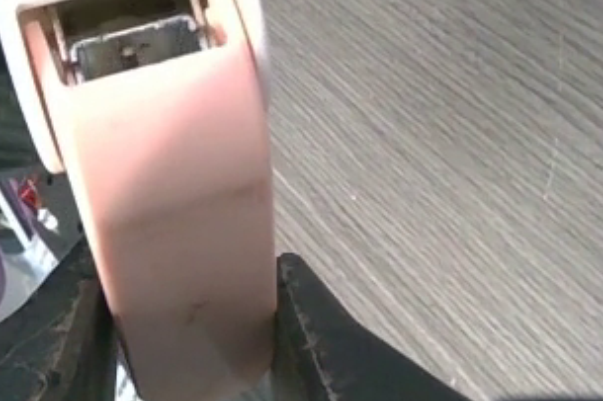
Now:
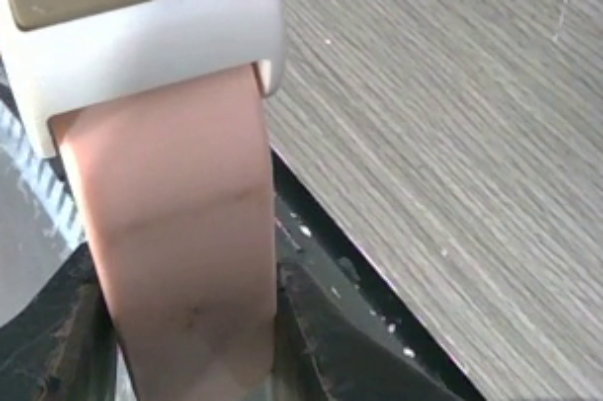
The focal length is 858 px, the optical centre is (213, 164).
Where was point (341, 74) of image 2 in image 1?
[363, 224]
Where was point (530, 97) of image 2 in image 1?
[526, 245]
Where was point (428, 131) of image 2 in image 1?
[438, 274]
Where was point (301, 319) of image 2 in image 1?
on the gripper
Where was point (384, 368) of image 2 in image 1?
on the gripper
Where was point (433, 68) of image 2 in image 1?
[444, 220]
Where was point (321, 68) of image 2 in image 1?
[346, 219]
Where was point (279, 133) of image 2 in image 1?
hidden
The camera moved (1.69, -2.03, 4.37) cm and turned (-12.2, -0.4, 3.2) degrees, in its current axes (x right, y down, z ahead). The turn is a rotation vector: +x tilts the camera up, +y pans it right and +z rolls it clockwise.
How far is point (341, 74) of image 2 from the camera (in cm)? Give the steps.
Match in image 1: (363, 224)
Lens distortion: small
Without the rotation = (363, 224) rotated by (12.2, 0.4, -3.2) degrees = (369, 32)
Disparity in y = 32 − 74 = -42 px
Pixels from centre = 32 − 164 = -132 px
Depth = (focal length × move down − pixels from centre × move ahead) ÷ disparity = (858 × (-2.03) − (-132) × 4.37) ÷ (-42) = (-1741.74 − (-576.84)) ÷ (-42) = -1164.9 ÷ (-42) = 27.7 cm
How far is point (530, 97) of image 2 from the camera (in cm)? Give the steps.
Match in image 1: (526, 245)
Lens distortion: small
Without the rotation = (526, 245) rotated by (12.2, 0.4, -3.2) degrees = (533, 44)
Disparity in y = 44 − 97 = -53 px
Pixels from centre = 44 − 164 = -120 px
Depth = (focal length × move down − pixels from centre × move ahead) ÷ disparity = (858 × (-2.03) − (-120) × 4.37) ÷ (-53) = (-1741.74 − (-524.4)) ÷ (-53) = -1217.34 ÷ (-53) = 23.0 cm
